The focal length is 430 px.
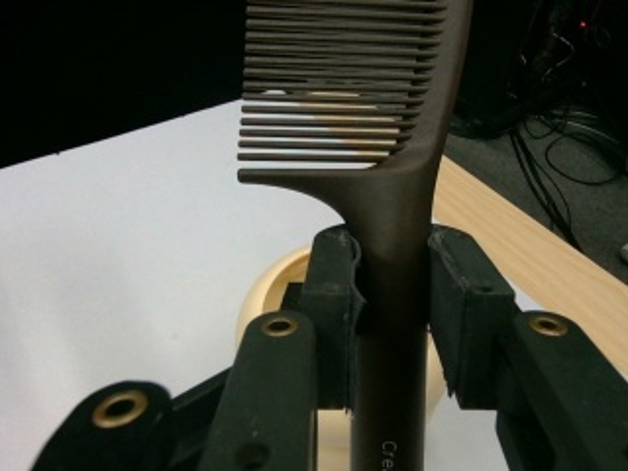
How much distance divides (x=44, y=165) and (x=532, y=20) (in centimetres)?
145.0

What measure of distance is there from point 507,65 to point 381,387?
1581 mm

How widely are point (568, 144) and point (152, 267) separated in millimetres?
1650

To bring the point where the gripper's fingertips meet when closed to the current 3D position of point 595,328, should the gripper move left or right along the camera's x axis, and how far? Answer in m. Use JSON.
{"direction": "right", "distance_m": 0.200}

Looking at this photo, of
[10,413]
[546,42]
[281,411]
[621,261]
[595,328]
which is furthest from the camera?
[546,42]

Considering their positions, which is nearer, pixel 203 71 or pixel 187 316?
pixel 187 316

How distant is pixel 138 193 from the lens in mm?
396

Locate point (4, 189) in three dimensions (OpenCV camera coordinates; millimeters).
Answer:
(-270, -41, 401)

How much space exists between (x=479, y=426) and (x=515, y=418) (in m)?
0.21

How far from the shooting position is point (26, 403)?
27.0 centimetres

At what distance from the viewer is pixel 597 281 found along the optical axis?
0.34 m

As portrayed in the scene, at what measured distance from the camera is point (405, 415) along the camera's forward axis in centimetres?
9.8

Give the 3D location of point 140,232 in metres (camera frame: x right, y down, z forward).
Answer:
(-0.141, -0.002, 0.364)

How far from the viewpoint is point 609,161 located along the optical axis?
1.46m

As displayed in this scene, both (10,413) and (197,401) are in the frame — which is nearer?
(197,401)

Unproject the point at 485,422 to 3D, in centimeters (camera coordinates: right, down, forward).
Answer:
(10.4, 11.3, 24.8)

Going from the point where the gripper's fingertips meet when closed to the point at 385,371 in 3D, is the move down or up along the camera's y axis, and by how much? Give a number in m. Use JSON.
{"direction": "down", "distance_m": 0.025}

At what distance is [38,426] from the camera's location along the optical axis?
0.26 metres

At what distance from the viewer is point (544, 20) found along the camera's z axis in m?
1.41

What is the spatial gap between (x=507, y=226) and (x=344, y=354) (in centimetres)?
36.1

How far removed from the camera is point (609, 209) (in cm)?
129.1

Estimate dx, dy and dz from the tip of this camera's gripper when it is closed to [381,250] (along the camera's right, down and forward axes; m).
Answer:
(-0.004, -0.003, -0.017)

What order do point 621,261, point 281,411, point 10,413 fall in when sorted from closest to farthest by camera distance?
1. point 281,411
2. point 10,413
3. point 621,261

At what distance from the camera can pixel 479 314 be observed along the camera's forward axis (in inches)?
2.77

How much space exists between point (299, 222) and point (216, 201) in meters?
0.08

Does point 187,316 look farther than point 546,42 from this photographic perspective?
No

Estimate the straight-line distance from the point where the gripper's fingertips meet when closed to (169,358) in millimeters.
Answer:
221
